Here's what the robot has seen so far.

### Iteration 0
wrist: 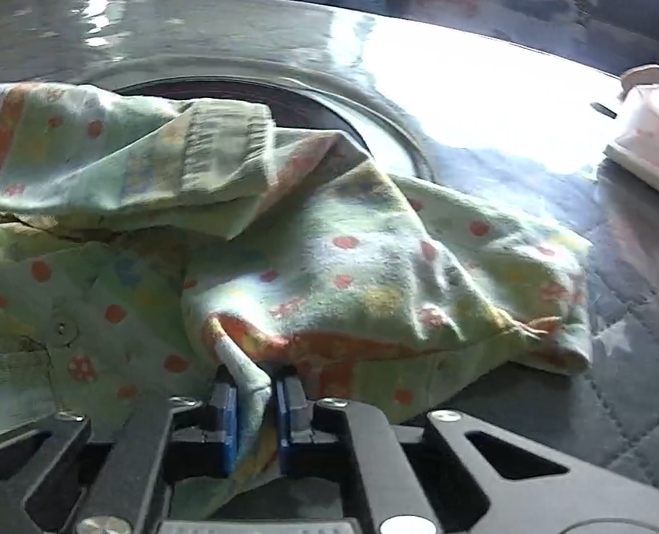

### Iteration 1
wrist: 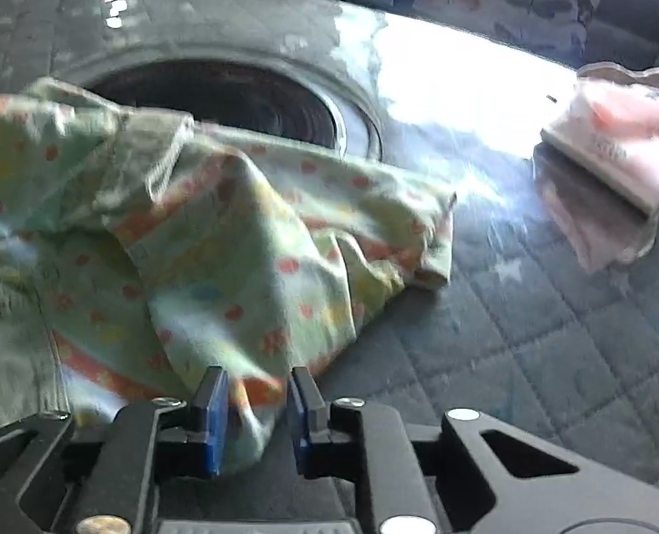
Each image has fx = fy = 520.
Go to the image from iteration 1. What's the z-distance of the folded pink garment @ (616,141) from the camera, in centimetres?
35.9 cm
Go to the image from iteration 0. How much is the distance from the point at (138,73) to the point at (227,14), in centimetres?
16.7 cm
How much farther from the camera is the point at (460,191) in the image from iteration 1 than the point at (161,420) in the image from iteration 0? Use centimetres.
26.2 cm
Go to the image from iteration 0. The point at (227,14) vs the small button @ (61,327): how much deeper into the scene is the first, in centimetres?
33.4 cm
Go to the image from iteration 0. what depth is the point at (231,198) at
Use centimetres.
16.8 cm
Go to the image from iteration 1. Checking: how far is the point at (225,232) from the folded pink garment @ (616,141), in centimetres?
31.5 cm
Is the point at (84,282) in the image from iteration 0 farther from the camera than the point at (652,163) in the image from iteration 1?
no
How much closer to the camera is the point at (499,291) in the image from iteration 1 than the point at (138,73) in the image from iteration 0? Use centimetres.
9.3 cm
